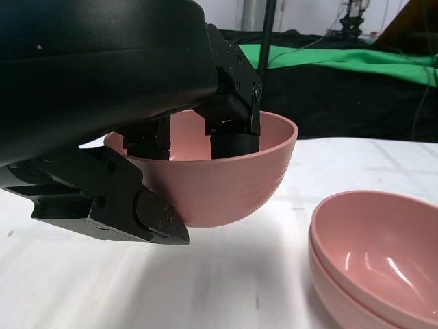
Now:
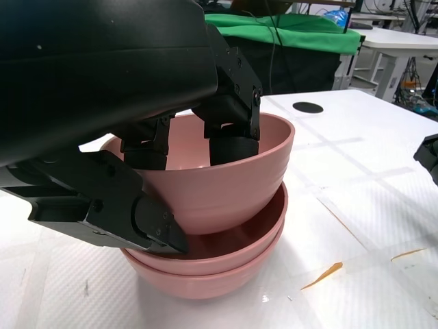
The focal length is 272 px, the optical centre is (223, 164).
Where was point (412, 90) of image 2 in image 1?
out of view
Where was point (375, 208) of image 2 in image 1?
out of view
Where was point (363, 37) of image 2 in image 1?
out of view
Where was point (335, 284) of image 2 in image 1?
out of view
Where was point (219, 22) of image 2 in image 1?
[365, 58]
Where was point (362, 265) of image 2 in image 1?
out of view
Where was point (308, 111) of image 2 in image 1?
out of view
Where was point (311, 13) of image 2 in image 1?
out of view
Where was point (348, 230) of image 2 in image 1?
out of view
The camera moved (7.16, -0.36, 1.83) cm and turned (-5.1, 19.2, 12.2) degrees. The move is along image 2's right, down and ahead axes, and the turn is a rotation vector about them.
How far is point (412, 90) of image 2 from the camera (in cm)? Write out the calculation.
Same point in image 1: out of view, so can't triangulate
Depth: about 249.3 cm
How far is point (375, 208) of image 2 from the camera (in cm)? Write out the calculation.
Same point in image 1: out of view, so can't triangulate
Depth: about 28.4 cm
